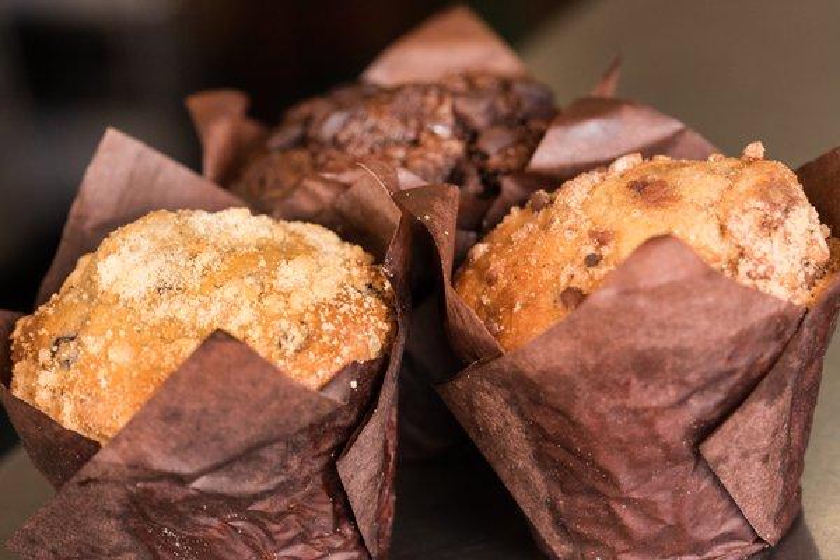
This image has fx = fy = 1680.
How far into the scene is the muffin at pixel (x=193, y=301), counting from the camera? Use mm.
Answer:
That's 320 mm.
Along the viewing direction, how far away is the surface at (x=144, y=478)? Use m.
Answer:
Roughly 0.305 m.
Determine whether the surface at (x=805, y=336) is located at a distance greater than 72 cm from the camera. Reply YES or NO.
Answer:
NO
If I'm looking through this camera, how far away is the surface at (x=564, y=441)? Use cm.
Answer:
Somewhere near 31.9 cm.
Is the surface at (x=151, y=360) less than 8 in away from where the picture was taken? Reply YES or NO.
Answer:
NO
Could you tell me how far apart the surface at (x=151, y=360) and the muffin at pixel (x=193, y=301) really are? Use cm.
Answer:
roughly 1.5 cm
